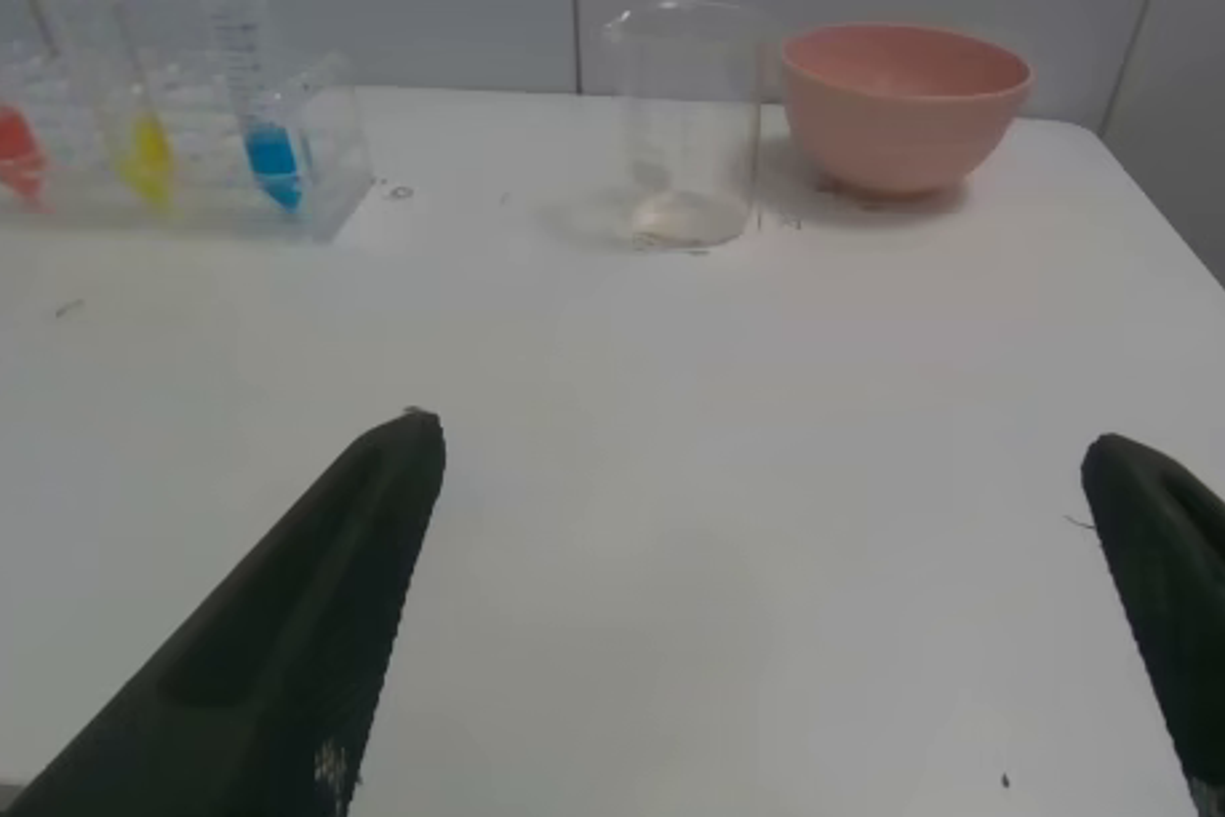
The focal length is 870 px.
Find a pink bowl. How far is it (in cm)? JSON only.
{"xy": [938, 70], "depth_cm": 56.1}
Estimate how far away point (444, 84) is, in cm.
65.7
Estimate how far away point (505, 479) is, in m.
0.33
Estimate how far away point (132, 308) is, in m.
0.41
